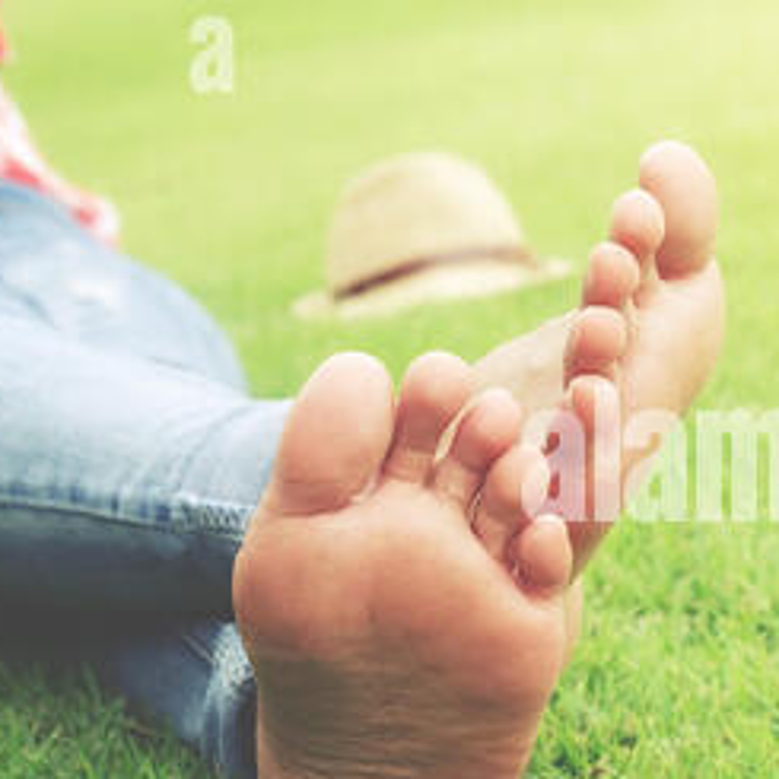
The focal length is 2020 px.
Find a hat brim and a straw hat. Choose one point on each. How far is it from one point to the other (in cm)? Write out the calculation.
Hat brim: at (430, 290), depth ≈ 203.6 cm
Straw hat: at (421, 240), depth ≈ 208.5 cm
Difference in the image plane ≈ 6.0 cm
Depth difference = 208.5 - 203.6 = 4.9 cm
Distance = √(difference in the image plane² + depth difference²) = √(6.0² + 4.9²) = 7.7 cm
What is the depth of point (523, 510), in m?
0.866
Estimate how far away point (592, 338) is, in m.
0.907
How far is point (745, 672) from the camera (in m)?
1.079
